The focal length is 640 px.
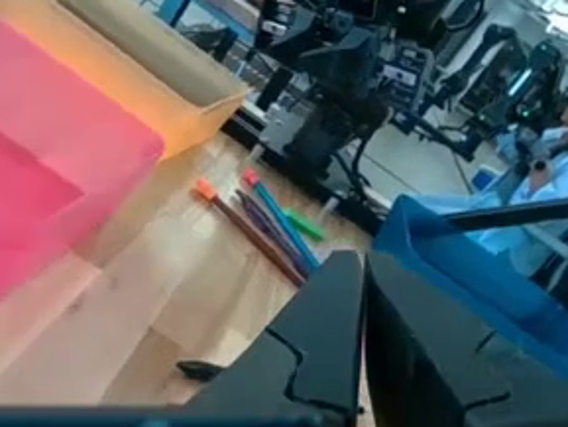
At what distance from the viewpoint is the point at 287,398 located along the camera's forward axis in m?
0.062

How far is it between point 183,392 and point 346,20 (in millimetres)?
410

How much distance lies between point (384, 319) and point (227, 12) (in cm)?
179.8

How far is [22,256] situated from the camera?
0.989 ft

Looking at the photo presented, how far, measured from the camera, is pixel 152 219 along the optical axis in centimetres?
49.0

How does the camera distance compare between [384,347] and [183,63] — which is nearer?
[384,347]

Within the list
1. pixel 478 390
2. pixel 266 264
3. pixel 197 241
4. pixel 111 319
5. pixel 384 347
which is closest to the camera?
pixel 478 390

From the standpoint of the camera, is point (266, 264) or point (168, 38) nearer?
point (266, 264)

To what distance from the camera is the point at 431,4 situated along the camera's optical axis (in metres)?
0.597

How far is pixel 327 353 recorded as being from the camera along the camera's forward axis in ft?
0.231

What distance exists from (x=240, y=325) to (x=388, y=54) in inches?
12.39

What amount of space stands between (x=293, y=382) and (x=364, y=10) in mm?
601

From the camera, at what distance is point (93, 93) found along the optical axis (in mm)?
448

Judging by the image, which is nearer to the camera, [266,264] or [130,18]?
[266,264]

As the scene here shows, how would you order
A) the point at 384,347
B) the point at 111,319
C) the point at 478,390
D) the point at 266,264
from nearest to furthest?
1. the point at 478,390
2. the point at 384,347
3. the point at 111,319
4. the point at 266,264

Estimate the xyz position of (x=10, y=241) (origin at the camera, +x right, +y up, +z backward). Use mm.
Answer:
(-121, -12, -289)

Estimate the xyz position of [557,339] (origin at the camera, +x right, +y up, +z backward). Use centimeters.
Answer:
(31.1, -14.3, -71.9)

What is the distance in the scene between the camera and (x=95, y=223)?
422mm

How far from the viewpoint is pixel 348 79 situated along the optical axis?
24.80 inches

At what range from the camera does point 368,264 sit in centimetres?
10.0

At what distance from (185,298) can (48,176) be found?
0.130m

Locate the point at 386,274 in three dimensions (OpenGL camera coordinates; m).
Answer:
(0.015, -0.009, -0.094)

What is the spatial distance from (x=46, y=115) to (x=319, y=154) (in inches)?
14.31
